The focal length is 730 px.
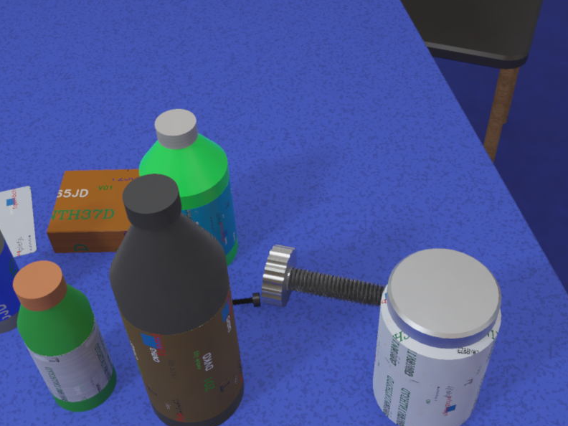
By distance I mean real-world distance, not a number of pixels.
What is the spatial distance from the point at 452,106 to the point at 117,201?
0.35 metres

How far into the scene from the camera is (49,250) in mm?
638

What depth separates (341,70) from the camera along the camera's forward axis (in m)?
0.80

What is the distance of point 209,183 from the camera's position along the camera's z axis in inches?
21.43

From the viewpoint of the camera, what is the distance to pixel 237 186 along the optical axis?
0.68m

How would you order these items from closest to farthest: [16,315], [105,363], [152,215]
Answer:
[152,215], [105,363], [16,315]

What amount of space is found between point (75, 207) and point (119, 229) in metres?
0.05

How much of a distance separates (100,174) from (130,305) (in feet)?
0.89

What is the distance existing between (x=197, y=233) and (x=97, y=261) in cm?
23.8

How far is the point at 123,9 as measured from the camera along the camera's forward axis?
903mm

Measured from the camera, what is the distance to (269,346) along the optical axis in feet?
1.85

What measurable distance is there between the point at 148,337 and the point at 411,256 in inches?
6.68

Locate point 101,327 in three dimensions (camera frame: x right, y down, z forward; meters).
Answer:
(-0.145, 0.091, 0.581)

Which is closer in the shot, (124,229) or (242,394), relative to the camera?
(242,394)

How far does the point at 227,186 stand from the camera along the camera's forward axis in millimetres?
568

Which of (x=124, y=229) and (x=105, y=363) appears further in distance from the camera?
(x=124, y=229)

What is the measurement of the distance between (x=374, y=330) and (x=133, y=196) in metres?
0.26

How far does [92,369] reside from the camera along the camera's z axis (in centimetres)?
50.5

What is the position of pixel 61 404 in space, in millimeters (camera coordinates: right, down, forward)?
(-160, 138, 528)

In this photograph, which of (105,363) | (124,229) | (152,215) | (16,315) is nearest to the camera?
(152,215)

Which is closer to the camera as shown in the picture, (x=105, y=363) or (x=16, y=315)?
(x=105, y=363)

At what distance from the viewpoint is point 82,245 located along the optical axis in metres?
0.63

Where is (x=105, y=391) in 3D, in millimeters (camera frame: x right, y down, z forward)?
(-129, 129, 530)
